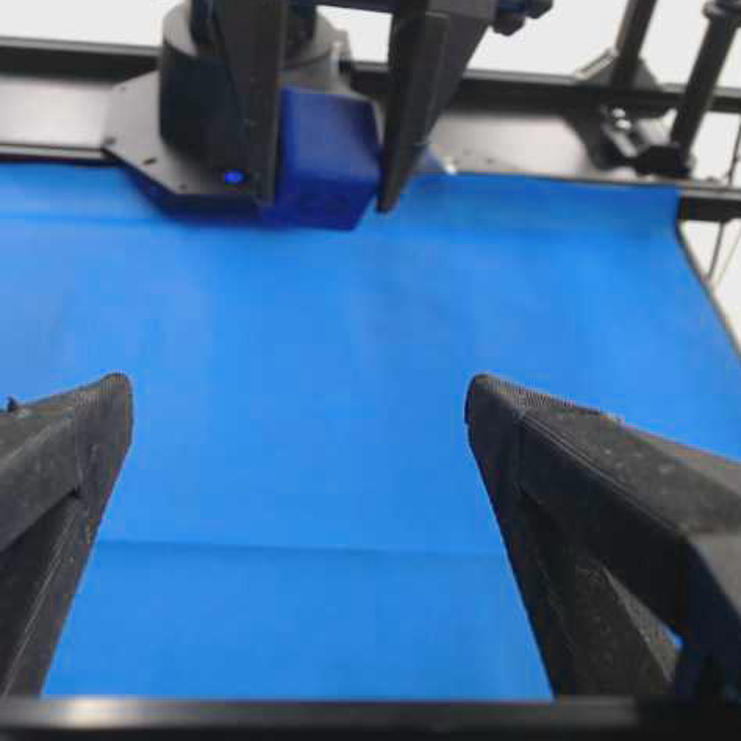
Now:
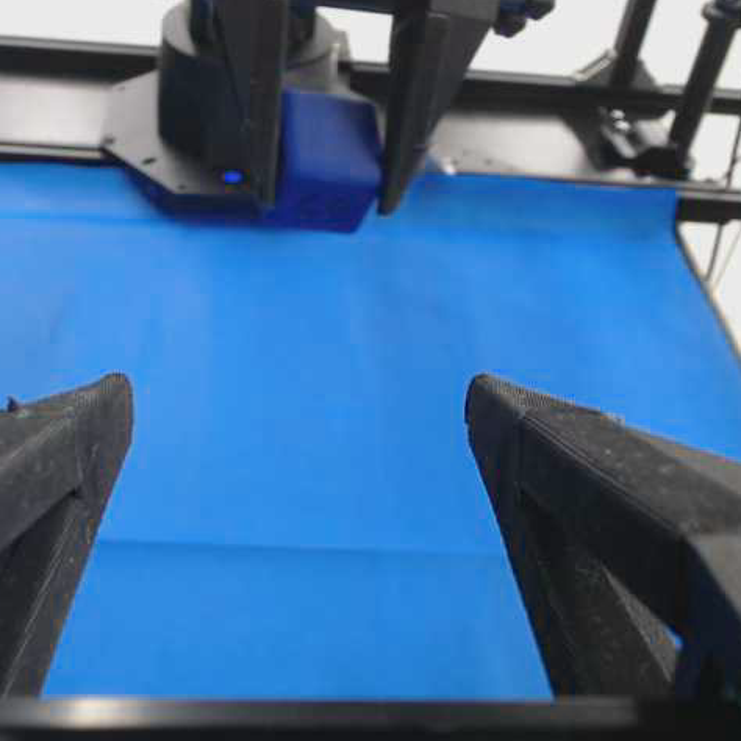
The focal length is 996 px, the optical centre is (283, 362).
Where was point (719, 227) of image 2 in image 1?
[721, 226]
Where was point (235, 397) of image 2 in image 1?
[235, 397]
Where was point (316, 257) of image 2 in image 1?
[316, 256]
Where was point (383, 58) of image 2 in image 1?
[383, 57]
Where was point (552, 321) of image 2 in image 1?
[553, 320]
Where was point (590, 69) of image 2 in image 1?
[590, 68]
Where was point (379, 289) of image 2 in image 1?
[379, 289]
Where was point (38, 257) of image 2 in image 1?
[38, 257]
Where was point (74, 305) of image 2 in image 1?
[73, 305]
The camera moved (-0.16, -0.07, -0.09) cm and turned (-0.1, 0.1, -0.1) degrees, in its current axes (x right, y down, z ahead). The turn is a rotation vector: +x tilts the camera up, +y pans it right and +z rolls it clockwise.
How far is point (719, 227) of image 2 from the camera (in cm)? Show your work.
Match in image 1: (721, 226)
Lens distortion: small
With the camera's turn undone = (721, 226) rotated by (0.1, -0.1, 0.1) degrees = (719, 225)
Parallax in y = 225 - 227 = -2 px, too small to triangulate
Depth by eye ~ 72.0 cm
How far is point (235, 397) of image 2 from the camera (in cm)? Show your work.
Match in image 1: (235, 397)
Lens distortion: small
With the camera's turn undone = (235, 397) rotated by (0.1, -0.1, 0.1) degrees = (233, 395)
Parallax in x = 233 - 235 = -2 px, too small to triangulate
Depth by eye ~ 56.1 cm
